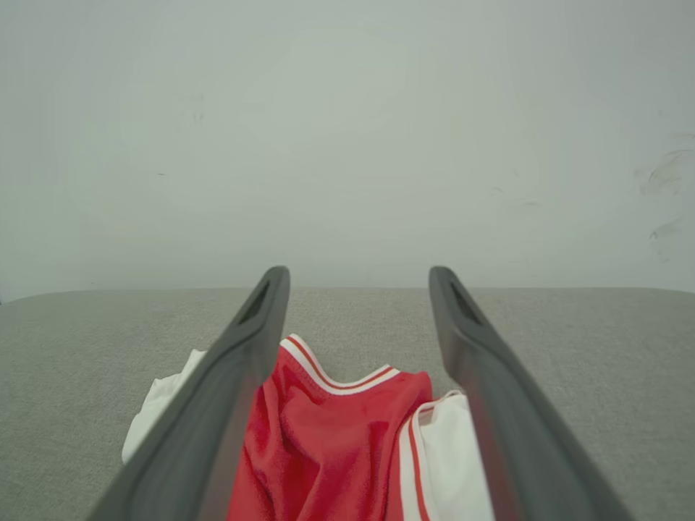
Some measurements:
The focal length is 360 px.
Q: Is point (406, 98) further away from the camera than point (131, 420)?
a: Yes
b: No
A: a: Yes
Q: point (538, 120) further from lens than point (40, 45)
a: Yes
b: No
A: b: No
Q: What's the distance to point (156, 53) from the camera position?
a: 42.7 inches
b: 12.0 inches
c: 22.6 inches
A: c: 22.6 inches
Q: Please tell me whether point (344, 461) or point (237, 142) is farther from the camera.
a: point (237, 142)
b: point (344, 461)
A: a: point (237, 142)
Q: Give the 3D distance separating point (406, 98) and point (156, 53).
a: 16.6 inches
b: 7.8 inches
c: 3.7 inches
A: a: 16.6 inches
